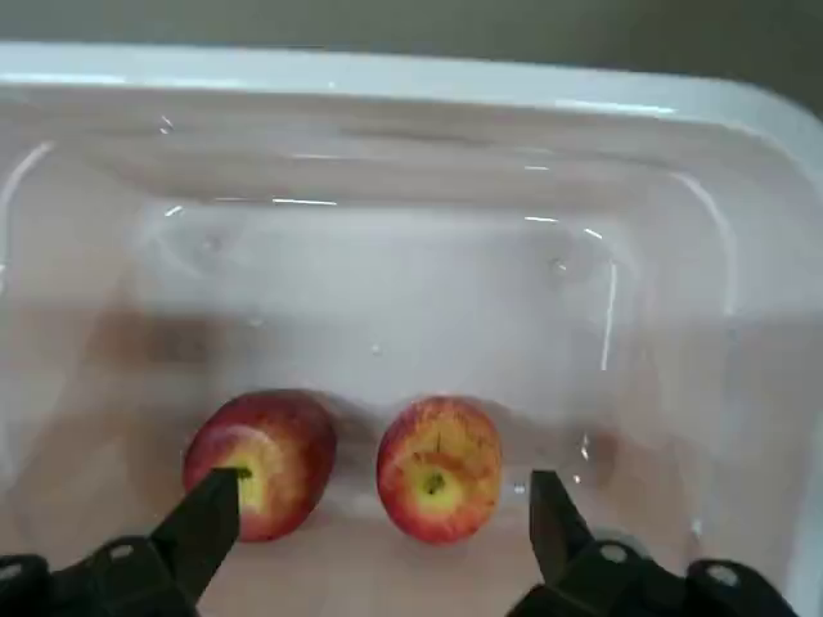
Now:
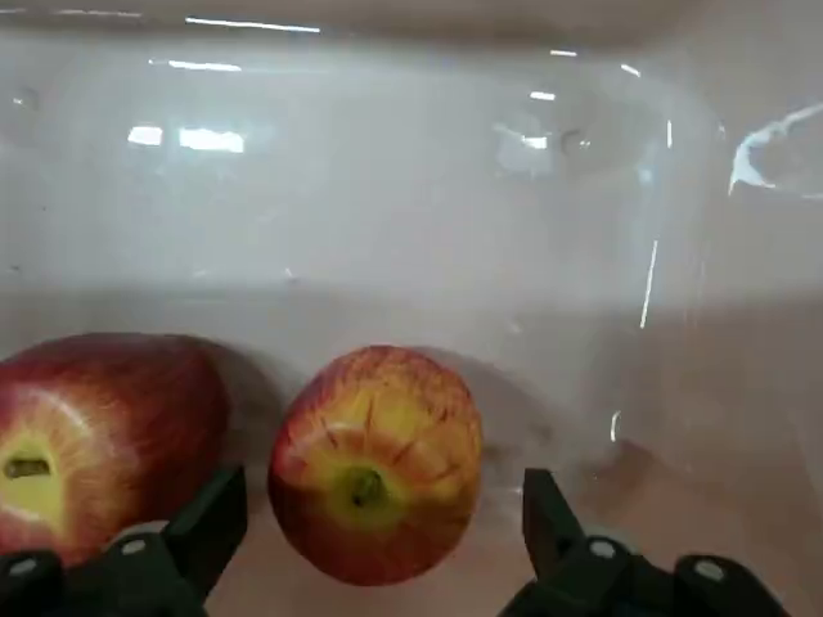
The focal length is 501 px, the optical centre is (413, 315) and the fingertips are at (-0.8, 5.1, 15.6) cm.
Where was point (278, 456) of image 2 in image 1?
[384, 467]
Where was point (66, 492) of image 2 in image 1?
[267, 487]
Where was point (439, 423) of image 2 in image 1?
[477, 446]
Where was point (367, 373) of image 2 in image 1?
[433, 417]
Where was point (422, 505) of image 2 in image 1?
[469, 495]
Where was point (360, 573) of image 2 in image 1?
[433, 536]
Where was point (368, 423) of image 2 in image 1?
[438, 447]
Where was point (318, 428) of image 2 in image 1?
[408, 450]
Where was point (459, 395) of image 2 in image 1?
[488, 429]
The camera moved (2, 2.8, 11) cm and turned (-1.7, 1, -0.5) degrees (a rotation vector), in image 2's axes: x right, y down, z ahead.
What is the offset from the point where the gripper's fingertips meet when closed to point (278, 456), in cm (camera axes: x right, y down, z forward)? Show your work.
Match in image 1: (384, 467)
Lens distortion: small
With the camera's turn undone = (384, 467) rotated by (1.7, -1, 0.5) degrees = (374, 451)
Shift in x = 374 - 278 = 96 px
Pixels from centre = 374 - 413 = -39 px
Depth = (focal length * move right - pixels from centre * move ahead) / shift = (501 * 2 - (-39) * 11) / 96 = (1002 - (-429)) / 96 = 1431 / 96 = 14.9 cm
Right of the camera = (x - centre x) * depth / focal length = (278 - 413) * 14.9 / 501 = -4.0 cm
Down from the camera = (y - centre y) * depth / focal length = (456 - 315) * 14.9 / 501 = 4.2 cm
Offset = (right, down, depth) - fingertips = (-4.0, 4.2, 14.9) - (-0.8, 5.1, 15.6) = (-3.2, -0.9, -0.7) cm
Between the fingers? maybe
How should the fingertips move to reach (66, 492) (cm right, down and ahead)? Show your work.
Match in image 1: (267, 487)
Lens distortion: small
With the camera's turn undone = (267, 487) rotated by (1.7, -1, 0.5) degrees = (257, 470)
Shift in x = 257 - 66 = 191 px
Pixels from centre = 257 - 413 = -156 px
Depth = (focal length * move right - pixels from centre * move ahead) / shift = (501 * 2 - (-156) * 11) / 191 = (1002 - (-1716)) / 191 = 2718 / 191 = 14.2 cm
Right of the camera ≈ -10.0 cm
Down from the camera ≈ 5.1 cm
Offset = (right, down, depth) - fingertips = (-10.0, 5.1, 14.2) - (-0.8, 5.1, 15.6) = (-9.2, 0.0, -1.4) cm
Between the fingers? no
